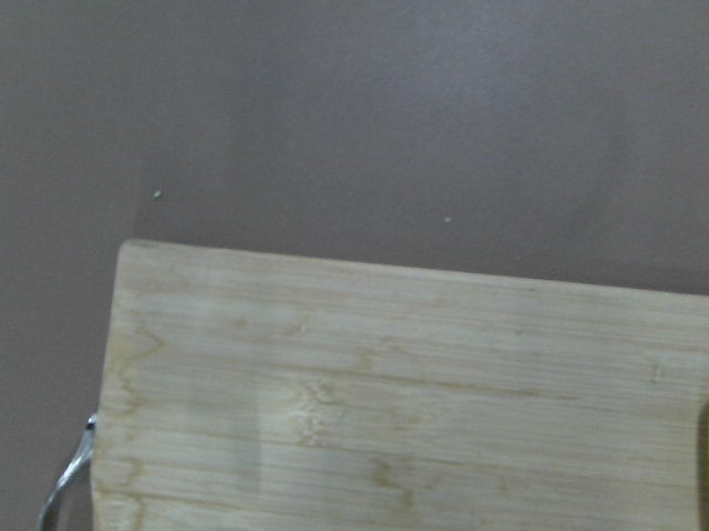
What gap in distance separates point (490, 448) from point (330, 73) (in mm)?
151

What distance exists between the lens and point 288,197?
19.9 cm

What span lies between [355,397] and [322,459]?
2.3 cm

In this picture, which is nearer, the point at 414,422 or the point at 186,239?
the point at 414,422

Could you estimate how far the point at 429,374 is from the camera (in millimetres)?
174

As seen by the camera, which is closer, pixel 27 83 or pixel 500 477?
pixel 500 477

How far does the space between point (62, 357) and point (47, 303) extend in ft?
0.071

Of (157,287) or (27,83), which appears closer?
(157,287)

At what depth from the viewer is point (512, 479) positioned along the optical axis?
170mm

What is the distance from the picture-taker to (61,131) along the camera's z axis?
20.2 centimetres

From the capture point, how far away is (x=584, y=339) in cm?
17.4

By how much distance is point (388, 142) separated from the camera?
20.0 cm

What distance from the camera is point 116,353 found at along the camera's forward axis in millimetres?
176

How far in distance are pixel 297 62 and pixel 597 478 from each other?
187mm

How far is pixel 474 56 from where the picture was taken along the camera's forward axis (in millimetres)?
203

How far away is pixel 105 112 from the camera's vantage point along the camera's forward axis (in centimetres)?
20.3

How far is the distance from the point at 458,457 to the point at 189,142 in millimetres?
153

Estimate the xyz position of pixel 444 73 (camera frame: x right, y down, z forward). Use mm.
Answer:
(35, -75, 202)

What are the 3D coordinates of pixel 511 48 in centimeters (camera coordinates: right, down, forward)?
(6.2, -8.6, 20.3)

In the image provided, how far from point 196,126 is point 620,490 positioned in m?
0.202

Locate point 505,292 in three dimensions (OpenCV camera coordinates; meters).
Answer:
(0.052, 0.010, 0.176)
